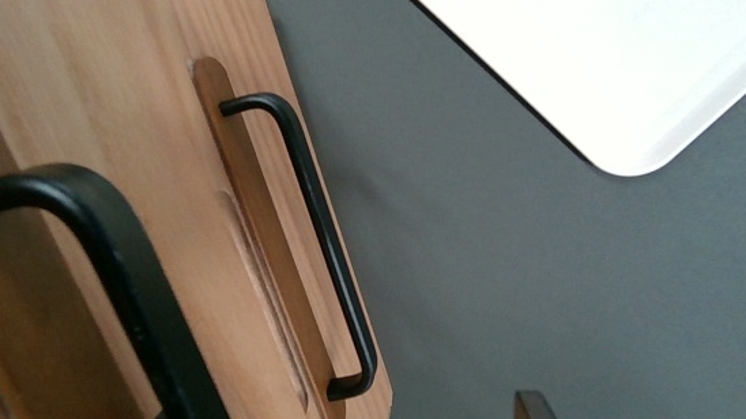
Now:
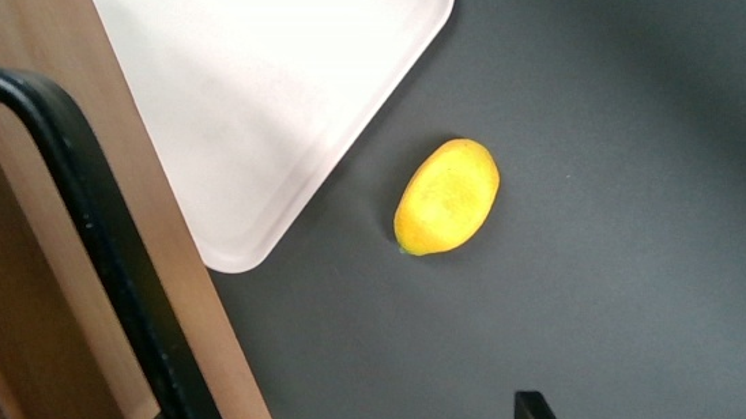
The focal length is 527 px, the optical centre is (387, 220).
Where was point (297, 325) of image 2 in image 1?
[670, 241]
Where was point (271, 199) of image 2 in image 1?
[680, 98]
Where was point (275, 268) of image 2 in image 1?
[662, 177]
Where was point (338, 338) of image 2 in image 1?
[714, 257]
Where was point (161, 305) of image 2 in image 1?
on the gripper
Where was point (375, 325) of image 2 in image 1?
out of view
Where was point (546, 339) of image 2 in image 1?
out of view
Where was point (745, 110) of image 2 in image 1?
out of view
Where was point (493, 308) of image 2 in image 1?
out of view
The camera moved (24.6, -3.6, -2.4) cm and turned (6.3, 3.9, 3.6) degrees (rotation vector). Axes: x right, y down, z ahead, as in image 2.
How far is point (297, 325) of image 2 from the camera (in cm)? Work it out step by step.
In image 1: (670, 241)
Lens distortion: small
With the camera's turn undone = (670, 241) rotated by (-6.3, -3.9, -3.6) degrees = (630, 281)
Shift in x = 630 - 297 = 333 px
Pixels from centre = 630 - 387 = 243 px
Depth = (focal length · move right - pixels from centre · move ahead) / shift = (527 · 24.6 - 243 · (-2.4)) / 333 = (12964.2 - (-583.2)) / 333 = 13547.4 / 333 = 40.7 cm
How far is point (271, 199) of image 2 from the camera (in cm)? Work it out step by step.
In image 1: (680, 98)
Lens distortion: small
With the camera's turn undone = (680, 98) rotated by (-6.3, -3.9, -3.6) degrees = (623, 145)
Shift in x = 623 - 271 = 352 px
Pixels from centre = 623 - 387 = 236 px
Depth = (focal length · move right - pixels from centre · move ahead) / shift = (527 · 24.6 - 236 · (-2.4)) / 352 = (12964.2 - (-566.4)) / 352 = 13530.6 / 352 = 38.4 cm
